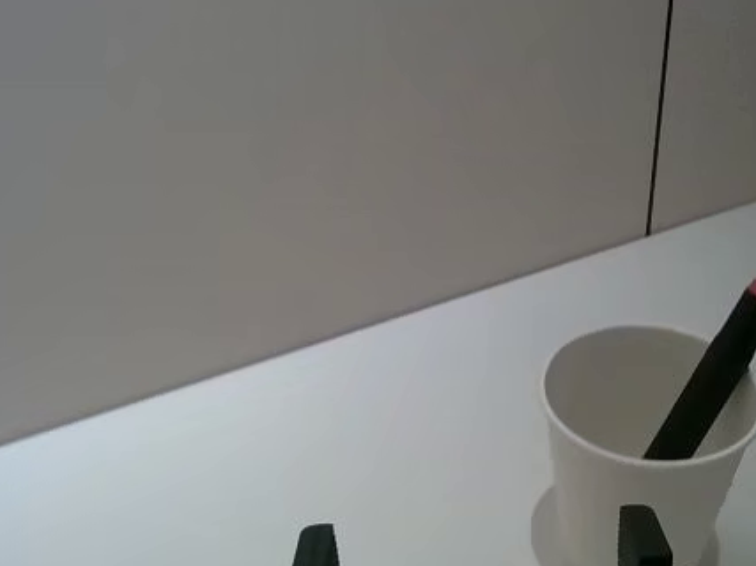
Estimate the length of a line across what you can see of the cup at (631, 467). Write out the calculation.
Real size ≈ 7.6 cm
Endpoints: (552, 476), (742, 455)
Size in the image = sqrt((742 - 552)^2 + (476 - 455)^2) = 191 px
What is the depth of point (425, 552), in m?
0.343
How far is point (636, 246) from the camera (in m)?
0.595
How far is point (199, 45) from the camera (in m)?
0.402
